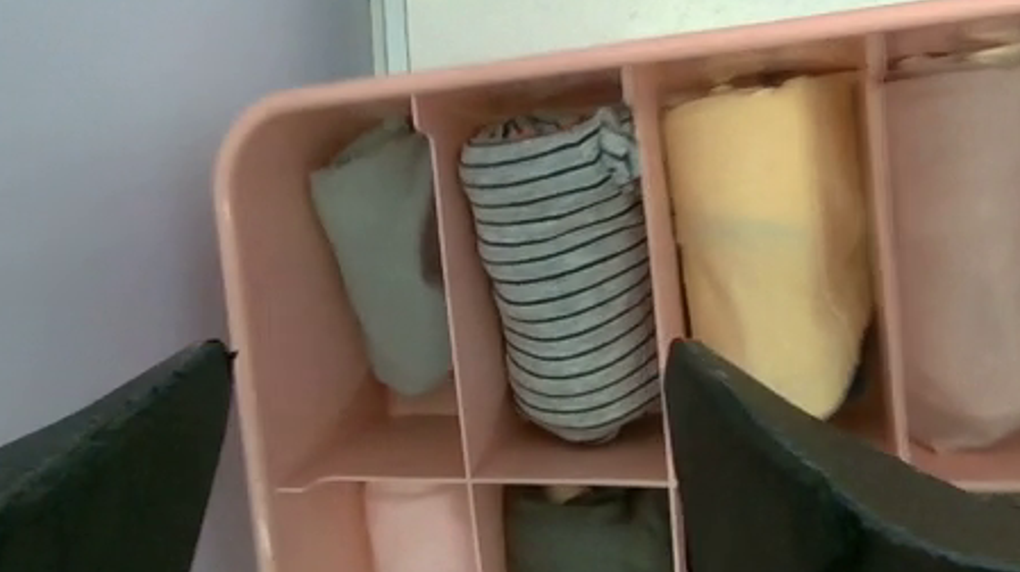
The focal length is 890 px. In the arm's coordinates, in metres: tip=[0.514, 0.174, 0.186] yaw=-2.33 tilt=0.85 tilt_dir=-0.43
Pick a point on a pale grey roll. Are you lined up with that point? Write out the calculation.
Pale grey roll: pixel (375, 191)
Where the gripper would land if it went straight down: (594, 273)
Gap right in the picture ≈ -0.071 m
Gap up in the picture ≈ 0.021 m
Picture right, in the arm's axes = (cos(yaw), sin(yaw)) = (cos(-2.33), sin(-2.33)) = (-0.688, -0.725)
Picture up, in the arm's axes = (-sin(yaw), cos(yaw)) = (0.725, -0.688)
Move = gap right × picture right + gap up × picture up = -0.071 × (-0.688, -0.725) + 0.021 × (0.725, -0.688) = (0.064, 0.037) m
Goal = tip + move = (0.514, 0.174) + (0.064, 0.037) = (0.578, 0.211) m
Length of the move = √(0.064² + 0.037²) = 0.074 m
Lined up (within 0.02 m)? 0.074 ≥ 0.02, so no
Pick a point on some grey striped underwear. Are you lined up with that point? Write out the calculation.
Grey striped underwear: pixel (553, 184)
Where the gripper would land if it went straight down: (594, 273)
Gap right in the picture ≈ -0.009 m
Gap up in the picture ≈ 0.024 m
Picture right, in the arm's axes = (cos(yaw), sin(yaw)) = (cos(-2.33), sin(-2.33)) = (-0.688, -0.725)
Picture up, in the arm's axes = (-sin(yaw), cos(yaw)) = (0.725, -0.688)
Move = gap right × picture right + gap up × picture up = -0.009 × (-0.688, -0.725) + 0.024 × (0.725, -0.688) = (0.024, -0.010) m
Goal = tip + move = (0.514, 0.174) + (0.024, -0.010) = (0.538, 0.164) m
Length of the move = √(0.024² + (-0.010)²) = 0.026 m
Lined up (within 0.02 m)? 0.026 ≥ 0.02, so no
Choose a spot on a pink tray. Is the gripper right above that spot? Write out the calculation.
Pink tray: pixel (325, 430)
Where the gripper would land if it went straight down: (594, 273)
Gap right in the picture ≈ -0.086 m
Gap up in the picture ≈ -0.054 m
Picture right, in the arm's axes = (cos(yaw), sin(yaw)) = (cos(-2.33), sin(-2.33)) = (-0.688, -0.725)
Picture up, in the arm's axes = (-sin(yaw), cos(yaw)) = (0.725, -0.688)
Move = gap right × picture right + gap up × picture up = -0.086 × (-0.688, -0.725) + (-0.054) × (0.725, -0.688) = (0.020, 0.100) m
Goal = tip + move = (0.514, 0.174) + (0.020, 0.100) = (0.534, 0.274) m
Length of the move = √(0.020² + 0.100²) = 0.102 m
Lined up (within 0.02 m)? 0.102 ≥ 0.02, so no
